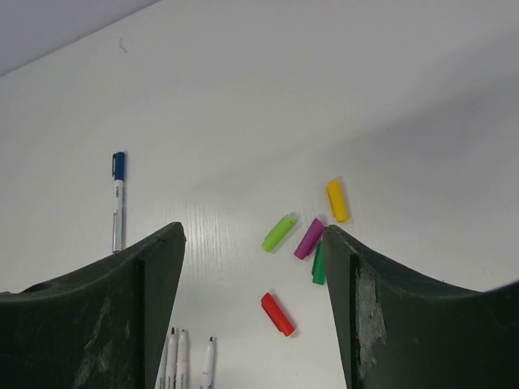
If a divider were set up midway between the light green cap seen at x=287, y=222 and the white pen seen at x=208, y=374, which compartment would the light green cap seen at x=287, y=222 end up in, from the camera's view: right or left?
Answer: right
To shift the view from the yellow cap seen at x=334, y=190 toward the white pen seen at x=208, y=374, should the camera pan right or left?
Answer: left
